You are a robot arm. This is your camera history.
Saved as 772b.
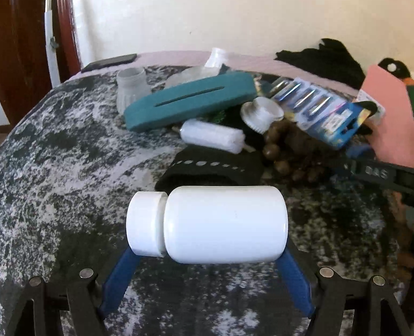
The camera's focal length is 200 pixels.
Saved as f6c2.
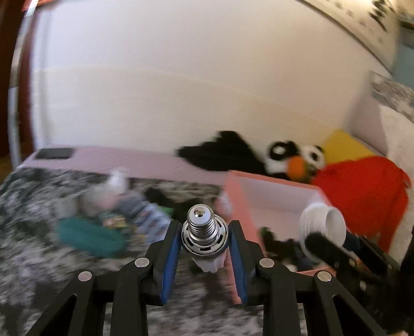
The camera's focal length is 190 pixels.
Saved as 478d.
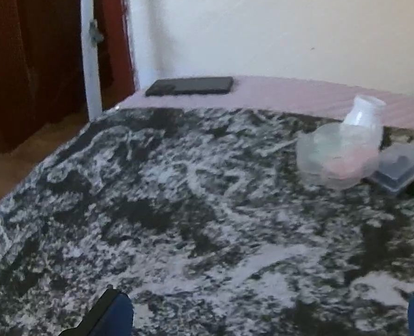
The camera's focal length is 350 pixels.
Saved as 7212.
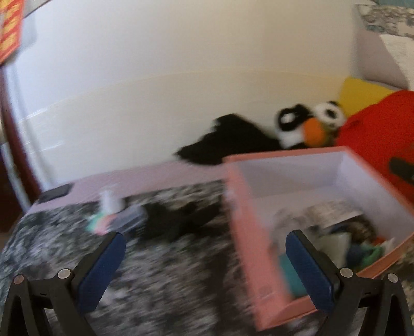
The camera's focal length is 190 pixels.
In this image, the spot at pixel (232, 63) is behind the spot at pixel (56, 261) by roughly 286 millimetres.
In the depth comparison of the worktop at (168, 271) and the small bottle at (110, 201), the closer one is the worktop.
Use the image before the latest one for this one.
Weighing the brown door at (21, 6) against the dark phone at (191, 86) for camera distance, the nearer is the dark phone.
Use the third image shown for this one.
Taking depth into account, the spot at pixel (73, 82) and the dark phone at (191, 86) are 1312 millimetres apart.
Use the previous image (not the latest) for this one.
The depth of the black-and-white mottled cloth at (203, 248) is 312 millimetres.
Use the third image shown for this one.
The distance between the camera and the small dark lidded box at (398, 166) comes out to 348 millimetres.
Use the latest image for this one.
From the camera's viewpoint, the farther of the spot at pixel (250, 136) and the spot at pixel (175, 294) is the spot at pixel (250, 136).
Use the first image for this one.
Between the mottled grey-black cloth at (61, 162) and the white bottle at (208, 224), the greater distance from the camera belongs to the mottled grey-black cloth.
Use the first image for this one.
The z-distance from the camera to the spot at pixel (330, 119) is 209 millimetres.
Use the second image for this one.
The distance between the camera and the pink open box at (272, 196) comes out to 562 millimetres.
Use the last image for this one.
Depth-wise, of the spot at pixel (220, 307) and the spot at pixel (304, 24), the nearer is the spot at pixel (220, 307).
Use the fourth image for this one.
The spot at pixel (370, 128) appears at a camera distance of 381 millimetres.
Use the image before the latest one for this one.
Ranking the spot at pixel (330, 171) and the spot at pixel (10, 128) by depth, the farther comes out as the spot at pixel (10, 128).
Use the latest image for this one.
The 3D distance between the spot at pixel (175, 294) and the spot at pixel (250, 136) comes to 565 millimetres.
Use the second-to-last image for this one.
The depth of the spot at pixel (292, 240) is 308 millimetres.
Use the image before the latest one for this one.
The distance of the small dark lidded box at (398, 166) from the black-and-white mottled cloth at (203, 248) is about 234 millimetres.
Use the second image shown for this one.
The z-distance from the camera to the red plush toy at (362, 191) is 512 millimetres.
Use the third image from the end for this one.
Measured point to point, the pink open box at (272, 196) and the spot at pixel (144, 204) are 367 millimetres apart.
